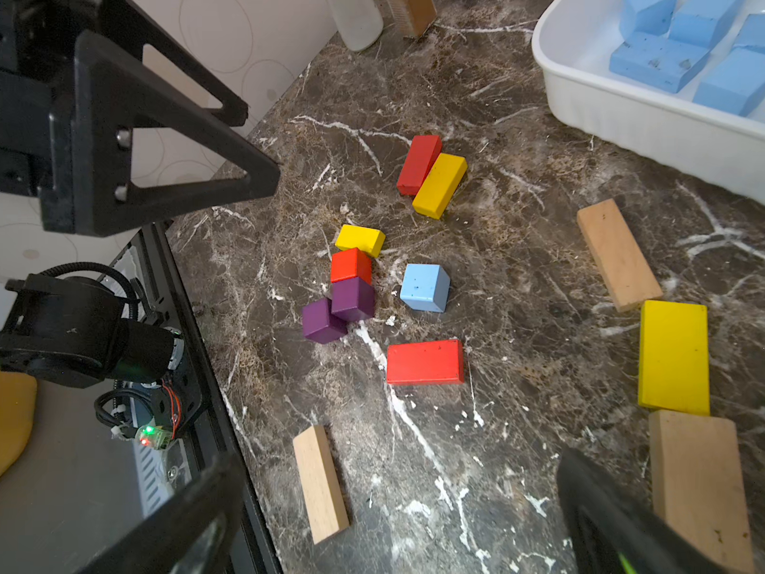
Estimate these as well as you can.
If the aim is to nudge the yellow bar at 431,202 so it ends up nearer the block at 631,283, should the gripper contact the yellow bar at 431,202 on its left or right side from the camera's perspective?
left
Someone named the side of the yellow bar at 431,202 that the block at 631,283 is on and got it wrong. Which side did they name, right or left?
left
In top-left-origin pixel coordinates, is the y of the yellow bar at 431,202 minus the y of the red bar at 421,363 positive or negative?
negative
